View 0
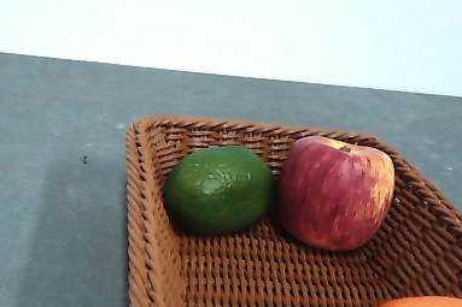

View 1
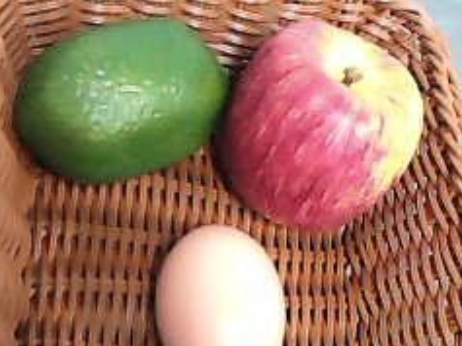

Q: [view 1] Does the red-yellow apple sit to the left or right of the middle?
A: right
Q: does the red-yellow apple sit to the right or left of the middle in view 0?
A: right
